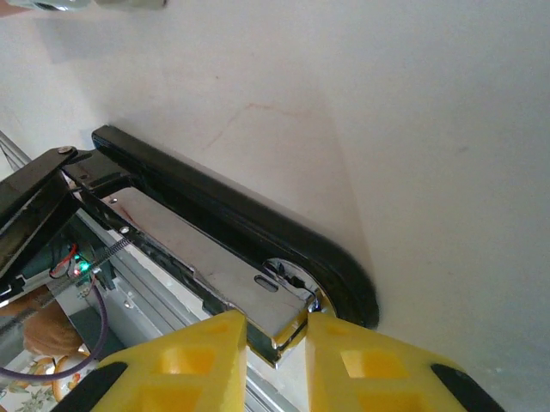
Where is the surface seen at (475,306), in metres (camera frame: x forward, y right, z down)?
(0.067, 0.041, 0.020)

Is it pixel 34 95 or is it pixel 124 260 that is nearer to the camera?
pixel 34 95

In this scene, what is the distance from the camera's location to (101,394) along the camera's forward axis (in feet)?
0.177

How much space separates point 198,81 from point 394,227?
68 mm

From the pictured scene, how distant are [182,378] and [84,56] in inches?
5.88

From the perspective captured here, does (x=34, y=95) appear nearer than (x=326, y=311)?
No

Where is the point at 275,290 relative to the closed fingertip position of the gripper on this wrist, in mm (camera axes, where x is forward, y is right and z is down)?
(2, -1, -10)

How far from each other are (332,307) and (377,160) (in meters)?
0.043

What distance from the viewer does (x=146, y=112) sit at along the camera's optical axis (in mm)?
131

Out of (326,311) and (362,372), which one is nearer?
(362,372)

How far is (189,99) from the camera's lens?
10.6 cm

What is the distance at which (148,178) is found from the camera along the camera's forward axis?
0.449ft

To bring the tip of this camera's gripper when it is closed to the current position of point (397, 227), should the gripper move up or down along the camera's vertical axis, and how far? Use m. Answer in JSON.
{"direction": "up", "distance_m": 0.029}

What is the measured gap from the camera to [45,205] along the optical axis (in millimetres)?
152

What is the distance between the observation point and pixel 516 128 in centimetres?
4.9

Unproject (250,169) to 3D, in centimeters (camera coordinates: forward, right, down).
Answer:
(10.0, -0.7, -1.1)

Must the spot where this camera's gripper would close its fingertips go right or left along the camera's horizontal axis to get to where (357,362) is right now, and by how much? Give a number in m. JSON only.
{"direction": "right", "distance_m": 0.016}

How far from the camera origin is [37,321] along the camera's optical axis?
642mm

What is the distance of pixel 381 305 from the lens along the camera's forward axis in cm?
8.6

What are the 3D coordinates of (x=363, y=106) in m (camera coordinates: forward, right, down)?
(0.065, 0.017, -0.019)

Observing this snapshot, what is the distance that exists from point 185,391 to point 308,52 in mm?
68

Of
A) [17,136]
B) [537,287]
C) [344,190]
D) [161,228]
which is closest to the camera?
[537,287]

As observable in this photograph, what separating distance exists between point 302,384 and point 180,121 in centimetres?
11.7

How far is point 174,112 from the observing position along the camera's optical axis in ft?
0.380

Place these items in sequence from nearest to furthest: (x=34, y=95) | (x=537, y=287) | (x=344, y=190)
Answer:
1. (x=537, y=287)
2. (x=344, y=190)
3. (x=34, y=95)

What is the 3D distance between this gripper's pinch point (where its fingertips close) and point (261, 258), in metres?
0.020

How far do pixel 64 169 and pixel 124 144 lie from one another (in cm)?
3.1
